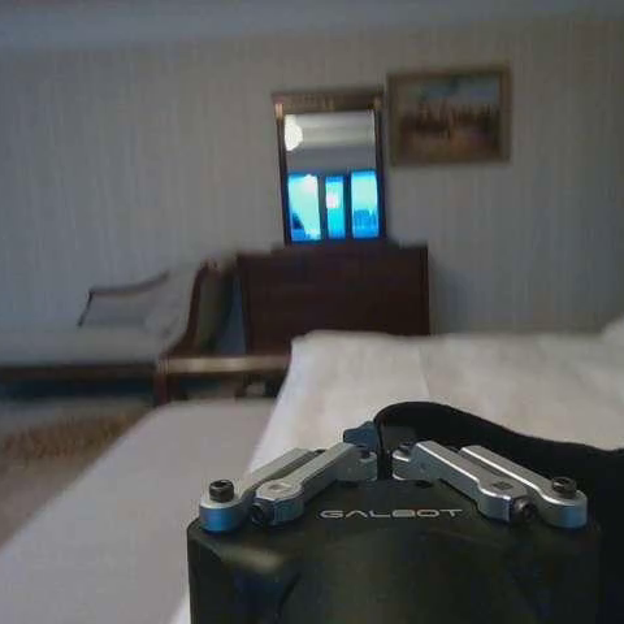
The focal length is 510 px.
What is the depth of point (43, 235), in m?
3.542
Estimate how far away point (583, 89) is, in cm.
331.4
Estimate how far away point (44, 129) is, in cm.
342.4
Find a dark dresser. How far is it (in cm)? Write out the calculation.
Position in the image: (359, 286)
Opposite edges: (241, 304), (427, 284)
Apparent span = sqrt((427 - 241)^2 + (304 - 284)^2) = 187 px
True span: about 113.2 cm
Distance = focal length * true span / apparent span = 510 * 113.2 / 187 = 308.7 cm
